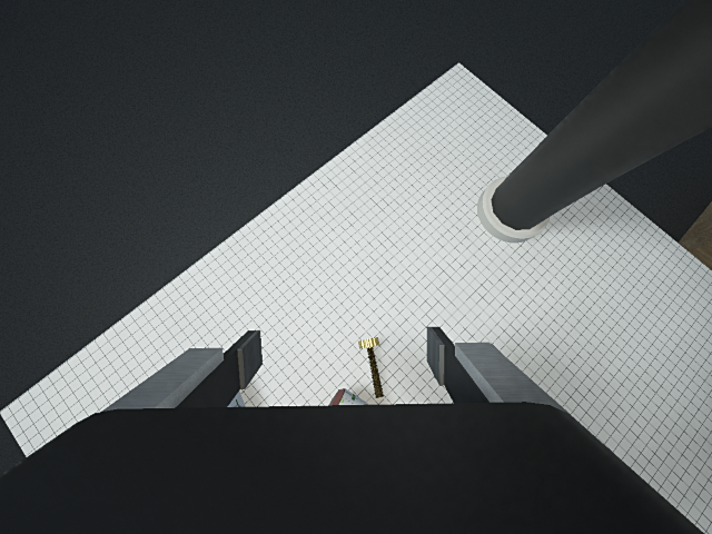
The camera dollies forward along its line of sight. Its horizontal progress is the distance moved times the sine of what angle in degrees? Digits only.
16

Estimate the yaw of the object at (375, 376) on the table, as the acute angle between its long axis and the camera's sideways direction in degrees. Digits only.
79

